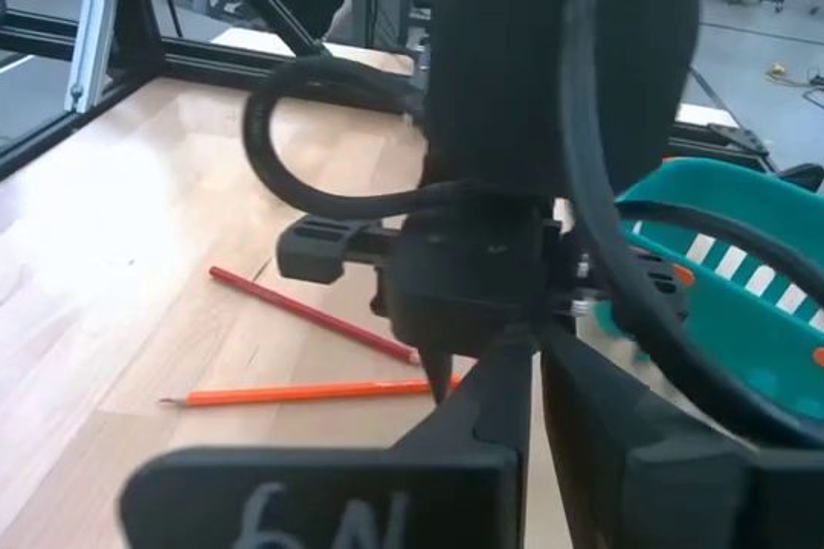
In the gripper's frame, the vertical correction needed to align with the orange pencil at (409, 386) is 117 millimetres down.
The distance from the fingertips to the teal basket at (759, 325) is 211 millimetres.
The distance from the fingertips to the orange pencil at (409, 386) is 211 millimetres.
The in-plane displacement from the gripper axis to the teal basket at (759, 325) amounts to 140 millimetres right and 64 millimetres down.
